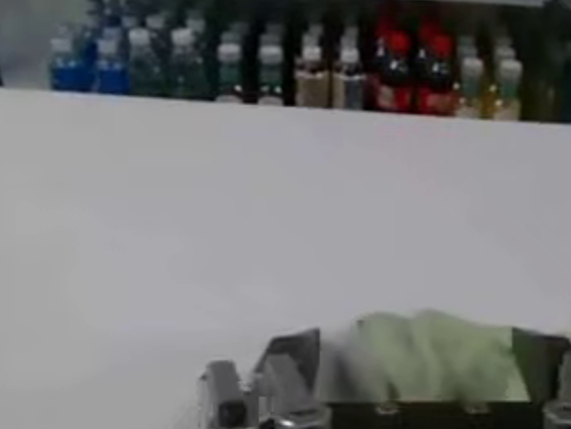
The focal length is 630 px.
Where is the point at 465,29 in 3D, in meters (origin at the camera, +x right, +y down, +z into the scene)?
(0.366, -0.375, 1.227)

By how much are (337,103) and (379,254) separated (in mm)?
880

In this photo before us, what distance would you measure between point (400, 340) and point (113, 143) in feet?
0.690

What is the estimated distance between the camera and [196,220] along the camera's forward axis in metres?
0.309

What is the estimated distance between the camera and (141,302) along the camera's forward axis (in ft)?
0.868

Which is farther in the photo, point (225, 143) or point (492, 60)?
point (492, 60)

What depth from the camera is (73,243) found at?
0.297 meters

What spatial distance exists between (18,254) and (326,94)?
0.895 metres

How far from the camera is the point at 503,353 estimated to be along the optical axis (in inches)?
9.25

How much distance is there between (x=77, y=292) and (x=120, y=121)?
151mm

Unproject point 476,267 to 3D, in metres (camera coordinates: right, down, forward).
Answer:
(0.087, 0.024, 0.276)

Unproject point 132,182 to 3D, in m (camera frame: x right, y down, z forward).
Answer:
(-0.077, -0.017, 0.338)

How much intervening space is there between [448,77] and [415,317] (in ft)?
3.000

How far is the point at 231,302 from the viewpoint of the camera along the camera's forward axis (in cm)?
26.3

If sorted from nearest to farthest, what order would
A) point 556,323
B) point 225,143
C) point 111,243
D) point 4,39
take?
point 556,323 < point 111,243 < point 225,143 < point 4,39

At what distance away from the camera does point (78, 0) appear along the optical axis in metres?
1.339

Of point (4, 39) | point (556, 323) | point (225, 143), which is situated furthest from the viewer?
point (4, 39)

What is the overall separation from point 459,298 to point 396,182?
93mm

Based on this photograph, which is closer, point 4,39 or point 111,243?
point 111,243

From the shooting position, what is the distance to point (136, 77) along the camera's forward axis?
3.775 ft

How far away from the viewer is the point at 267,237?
29.7 centimetres

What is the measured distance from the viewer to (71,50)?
1168 millimetres
